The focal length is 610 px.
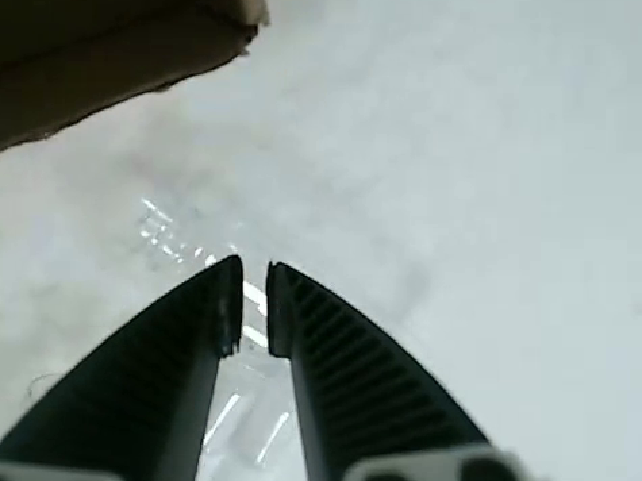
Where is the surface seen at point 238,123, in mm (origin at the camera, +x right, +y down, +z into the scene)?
(-25, -35, 183)

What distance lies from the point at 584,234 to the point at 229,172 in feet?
0.508

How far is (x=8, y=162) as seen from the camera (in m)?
0.161

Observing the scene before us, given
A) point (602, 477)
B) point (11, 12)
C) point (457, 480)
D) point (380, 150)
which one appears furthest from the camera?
point (602, 477)

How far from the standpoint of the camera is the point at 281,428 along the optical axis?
0.231 m

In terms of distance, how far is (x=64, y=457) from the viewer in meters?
0.081

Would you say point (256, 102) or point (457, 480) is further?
point (256, 102)

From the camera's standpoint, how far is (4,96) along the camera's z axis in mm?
145

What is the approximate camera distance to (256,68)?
179mm

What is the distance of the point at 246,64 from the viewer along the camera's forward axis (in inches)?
6.97

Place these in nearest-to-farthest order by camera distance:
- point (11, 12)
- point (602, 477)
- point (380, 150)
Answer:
point (11, 12)
point (380, 150)
point (602, 477)

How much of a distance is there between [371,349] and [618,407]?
247 mm

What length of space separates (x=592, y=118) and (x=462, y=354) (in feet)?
0.342

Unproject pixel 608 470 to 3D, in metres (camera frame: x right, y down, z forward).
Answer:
(0.144, 0.116, 0.329)

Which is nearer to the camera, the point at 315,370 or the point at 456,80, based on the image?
the point at 315,370

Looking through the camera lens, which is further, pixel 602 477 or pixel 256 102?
pixel 602 477

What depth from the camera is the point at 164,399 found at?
9.6 cm

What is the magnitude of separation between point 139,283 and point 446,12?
5.12 inches

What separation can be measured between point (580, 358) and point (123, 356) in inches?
9.37

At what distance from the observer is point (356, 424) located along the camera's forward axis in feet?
0.311

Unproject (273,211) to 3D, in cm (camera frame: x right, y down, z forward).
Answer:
(-1.5, -0.9, 19.8)

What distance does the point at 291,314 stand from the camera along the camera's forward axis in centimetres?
12.7

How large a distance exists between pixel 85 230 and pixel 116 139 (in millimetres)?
29
